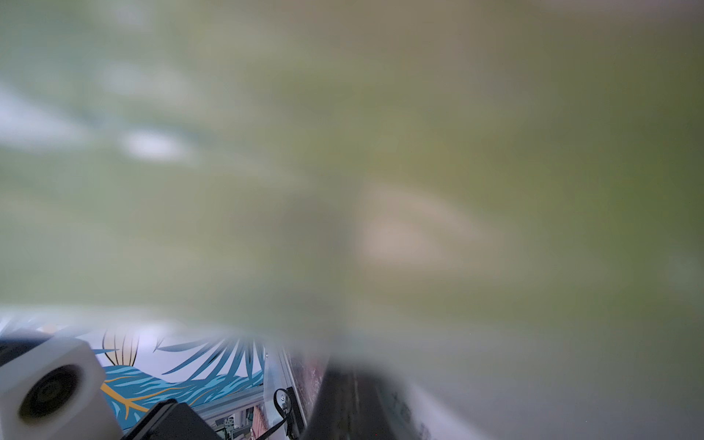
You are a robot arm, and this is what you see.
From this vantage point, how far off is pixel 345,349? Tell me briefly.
Roughly 4.8 inches from the viewpoint.
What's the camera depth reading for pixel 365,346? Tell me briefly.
Roughly 4.8 inches.
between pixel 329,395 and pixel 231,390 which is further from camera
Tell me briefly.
Farther: pixel 231,390
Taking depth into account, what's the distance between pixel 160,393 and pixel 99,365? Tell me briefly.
Straight line: 23.5 inches.
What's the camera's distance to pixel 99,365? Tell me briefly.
Close to 5.5 inches.
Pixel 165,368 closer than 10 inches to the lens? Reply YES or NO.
NO
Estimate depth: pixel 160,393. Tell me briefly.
22.4 inches, roughly.
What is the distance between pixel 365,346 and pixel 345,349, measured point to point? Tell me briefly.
0.4 inches
